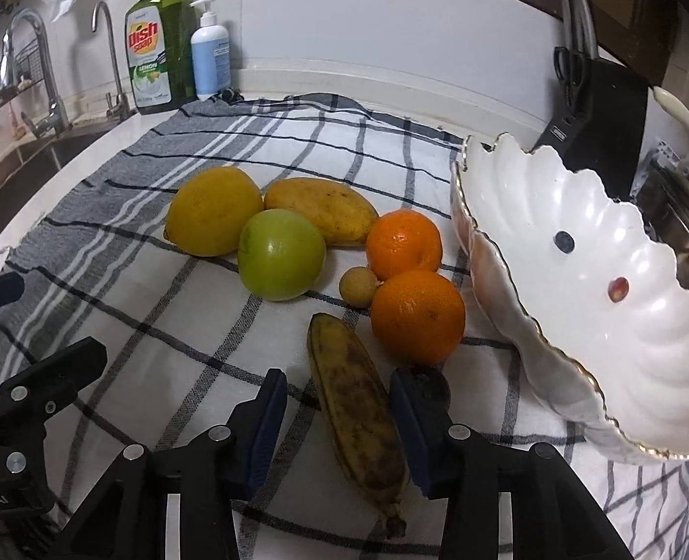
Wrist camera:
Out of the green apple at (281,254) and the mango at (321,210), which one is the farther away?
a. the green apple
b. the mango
b. the mango
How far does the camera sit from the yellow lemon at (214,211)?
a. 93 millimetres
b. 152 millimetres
b. 152 millimetres
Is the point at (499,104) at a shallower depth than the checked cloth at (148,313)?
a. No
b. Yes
a. No
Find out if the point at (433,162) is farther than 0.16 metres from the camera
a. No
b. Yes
b. Yes
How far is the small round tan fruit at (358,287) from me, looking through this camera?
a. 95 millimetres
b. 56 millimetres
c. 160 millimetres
c. 160 millimetres
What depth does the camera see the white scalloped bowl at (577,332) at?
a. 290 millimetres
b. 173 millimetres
b. 173 millimetres
